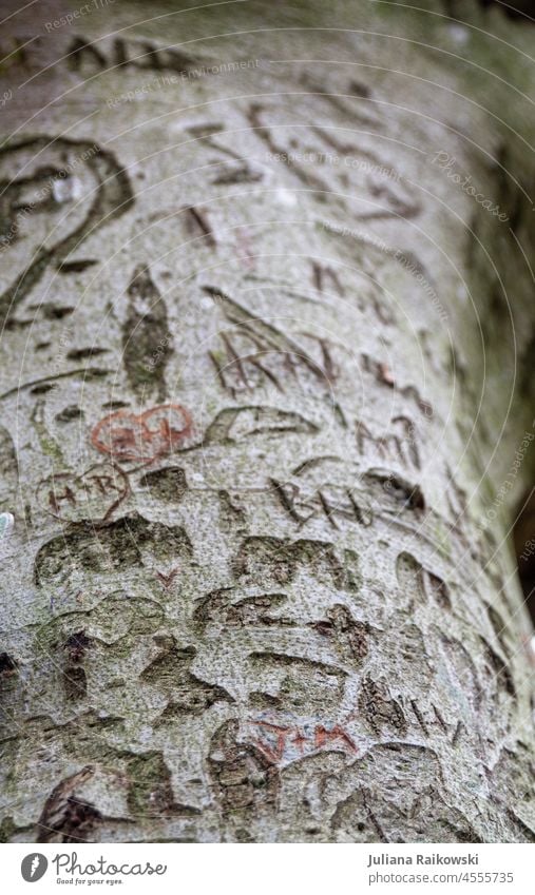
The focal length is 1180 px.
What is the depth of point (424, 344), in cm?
90.6
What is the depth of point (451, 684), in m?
0.682
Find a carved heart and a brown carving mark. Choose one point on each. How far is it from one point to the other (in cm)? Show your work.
Carved heart: pixel (141, 432), depth ≈ 74.5 cm
Brown carving mark: pixel (108, 547), depth ≈ 68.6 cm
Difference across the image ≈ 6.9 cm
Depth difference = 74.5 − 68.6 = 5.9 cm
Distance = √(difference across the image² + depth difference²) = √(6.9² + 5.9²) = 9.1 cm
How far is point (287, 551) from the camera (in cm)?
69.8
